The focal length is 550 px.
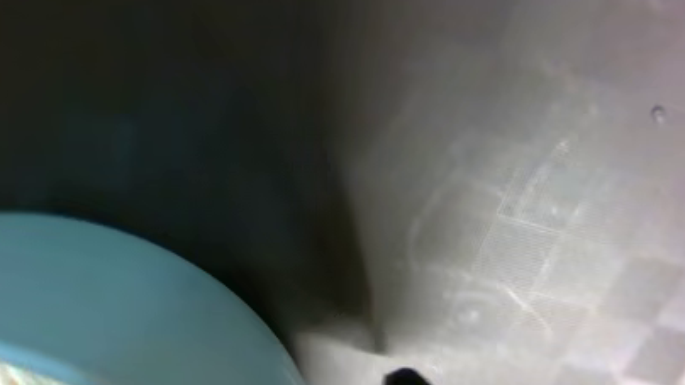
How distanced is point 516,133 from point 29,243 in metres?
0.075

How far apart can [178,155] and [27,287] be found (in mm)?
34

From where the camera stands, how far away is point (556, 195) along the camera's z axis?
0.096 metres

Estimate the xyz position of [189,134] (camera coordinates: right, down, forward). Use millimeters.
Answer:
(-25, -9, 87)

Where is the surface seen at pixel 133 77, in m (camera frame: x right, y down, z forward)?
(-0.032, -0.018, 0.082)

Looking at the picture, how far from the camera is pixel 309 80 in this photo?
0.085m

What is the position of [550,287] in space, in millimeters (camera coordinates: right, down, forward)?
(37, 17, 103)

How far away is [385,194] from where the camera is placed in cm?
9.4

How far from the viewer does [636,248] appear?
0.101 metres

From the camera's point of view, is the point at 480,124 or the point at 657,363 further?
the point at 657,363

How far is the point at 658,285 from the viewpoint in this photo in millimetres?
105

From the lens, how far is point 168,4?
0.079 m

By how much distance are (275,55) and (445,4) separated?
26 millimetres

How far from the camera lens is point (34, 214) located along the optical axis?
0.088 m

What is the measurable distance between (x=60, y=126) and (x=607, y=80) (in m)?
0.086

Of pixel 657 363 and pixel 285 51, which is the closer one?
pixel 285 51

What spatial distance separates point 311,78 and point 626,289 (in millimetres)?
69

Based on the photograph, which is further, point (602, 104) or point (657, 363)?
point (657, 363)

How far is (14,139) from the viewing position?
85mm

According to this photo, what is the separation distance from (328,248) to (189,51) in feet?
0.132

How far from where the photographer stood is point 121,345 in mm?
59
